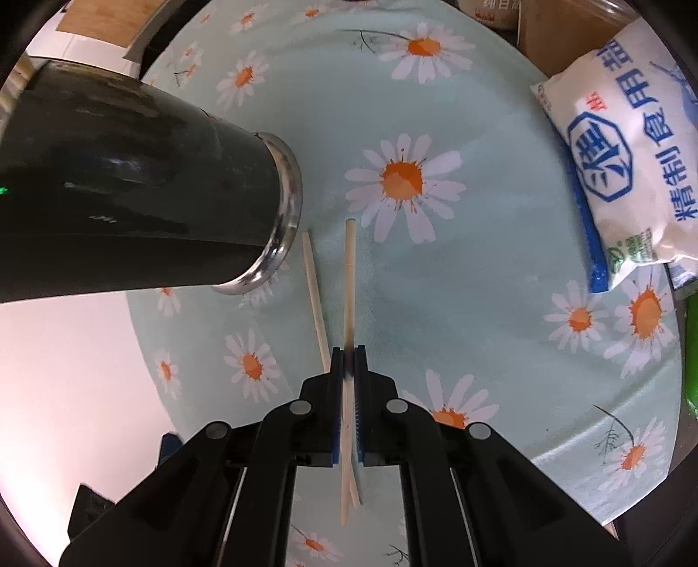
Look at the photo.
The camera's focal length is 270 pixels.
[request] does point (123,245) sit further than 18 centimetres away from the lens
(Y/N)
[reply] N
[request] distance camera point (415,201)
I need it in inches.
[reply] I'd say 4.9 inches.
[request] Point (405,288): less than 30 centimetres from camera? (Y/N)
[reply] Y
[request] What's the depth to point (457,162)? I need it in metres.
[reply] That's 0.114 metres.
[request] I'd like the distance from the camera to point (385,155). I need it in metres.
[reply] About 0.129 metres from the camera.
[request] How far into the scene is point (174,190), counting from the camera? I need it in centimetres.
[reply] About 8.5 centimetres from the camera.
